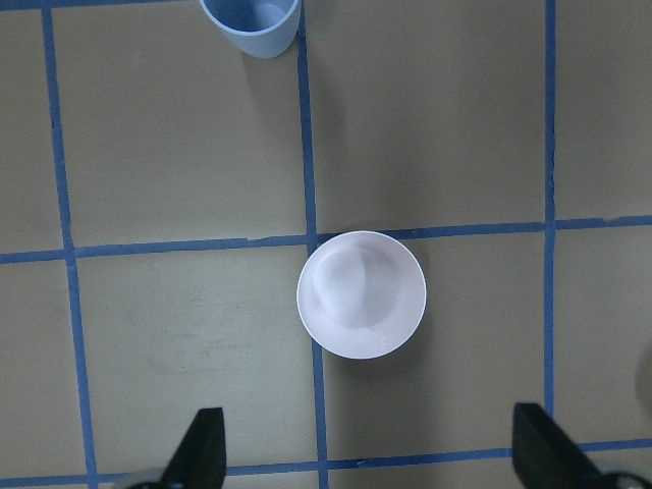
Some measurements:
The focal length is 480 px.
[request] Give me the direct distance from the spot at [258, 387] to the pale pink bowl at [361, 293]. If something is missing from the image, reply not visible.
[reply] around 145 millimeters
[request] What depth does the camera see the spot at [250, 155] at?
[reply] around 471 millimeters
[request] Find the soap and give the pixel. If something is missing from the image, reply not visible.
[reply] not visible
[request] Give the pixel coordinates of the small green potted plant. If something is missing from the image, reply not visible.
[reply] not visible
